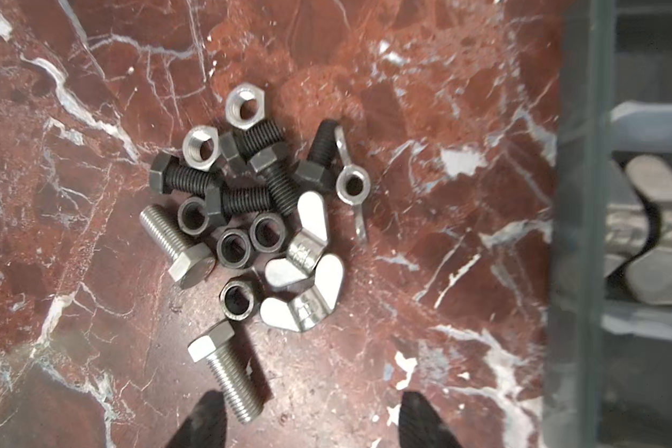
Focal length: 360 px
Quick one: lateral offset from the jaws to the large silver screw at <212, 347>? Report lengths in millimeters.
Left: 47 mm
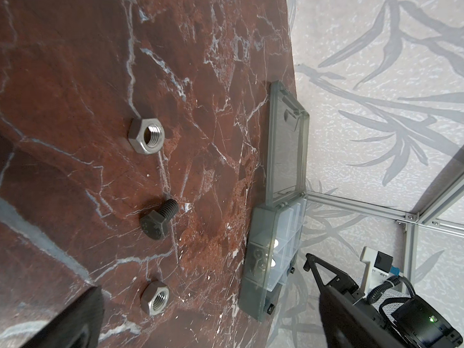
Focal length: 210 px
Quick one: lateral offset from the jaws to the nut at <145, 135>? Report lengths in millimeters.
Left: 48 mm
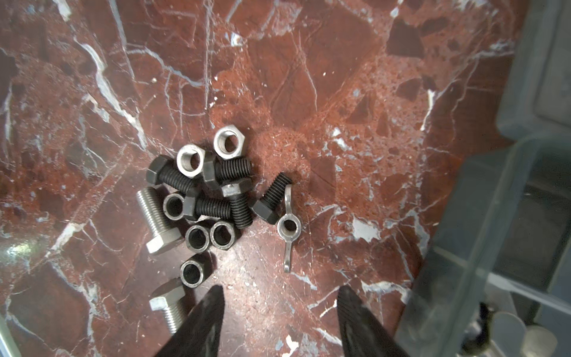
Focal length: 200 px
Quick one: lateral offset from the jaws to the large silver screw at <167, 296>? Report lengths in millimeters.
Left: 81 mm
